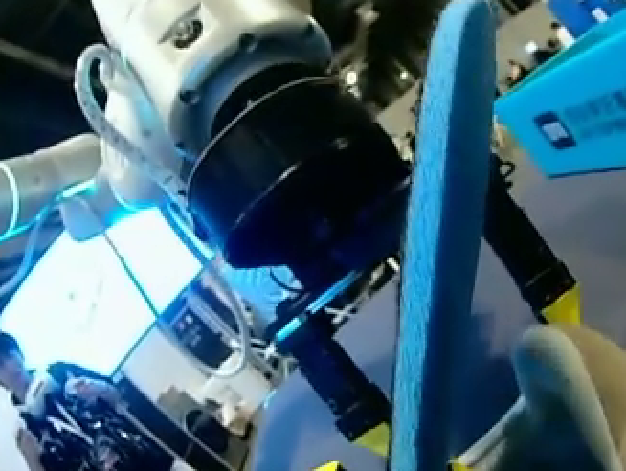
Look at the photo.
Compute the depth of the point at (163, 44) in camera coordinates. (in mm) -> approximately 174 millimetres
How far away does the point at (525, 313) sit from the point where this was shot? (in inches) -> approximately 12.3 inches
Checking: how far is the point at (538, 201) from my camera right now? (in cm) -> approximately 49.4 centimetres
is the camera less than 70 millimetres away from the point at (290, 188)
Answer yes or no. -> no
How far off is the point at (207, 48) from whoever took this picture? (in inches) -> approximately 6.5 inches
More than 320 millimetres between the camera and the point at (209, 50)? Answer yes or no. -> no
